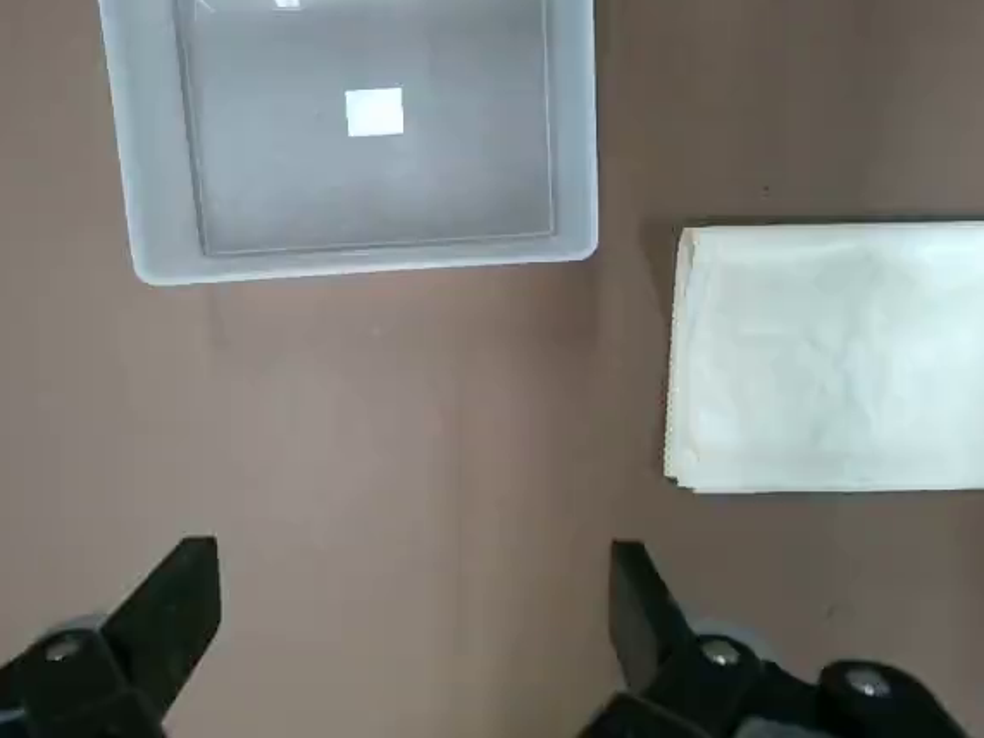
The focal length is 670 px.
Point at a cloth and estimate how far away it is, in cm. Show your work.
Pixel: (836, 350)
Endpoints: (834, 226), (834, 490)
Apparent size = 490 − 226 = 264 px
True size ≈ 23.1 cm
Depth = focal length × true size ÷ apparent size = 670 × 23.1 ÷ 264 = 58.6 cm
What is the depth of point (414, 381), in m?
0.576
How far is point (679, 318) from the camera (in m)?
0.566
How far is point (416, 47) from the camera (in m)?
0.537
